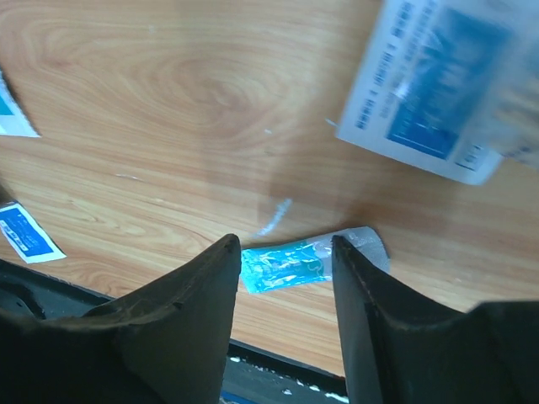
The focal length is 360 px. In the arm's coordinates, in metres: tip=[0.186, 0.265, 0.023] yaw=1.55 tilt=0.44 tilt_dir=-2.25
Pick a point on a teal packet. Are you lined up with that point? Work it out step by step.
Teal packet: at (290, 264)
Where the gripper would land: (294, 229)
Error right in the image: about 0.000 m
Error up in the image: about -0.016 m
Image right, in the arm's axes = (cos(yaw), sin(yaw)) = (cos(1.55), sin(1.55)) = (0.021, 1.000)
Image up, in the arm's axes = (-sin(yaw), cos(yaw)) = (-1.000, 0.021)
Move = error right * image right + error up * image up = 0.000 * (0.021, 1.000) + (-0.016) * (-1.000, 0.021) = (0.016, 0.000) m
Goal = tip + move = (0.186, 0.265) + (0.016, 0.000) = (0.202, 0.265) m
Length of the move = sqrt(0.016^2 + 0.000^2) = 0.016 m
Lined up (within 0.02 m)? 0.016 < 0.02, so yes
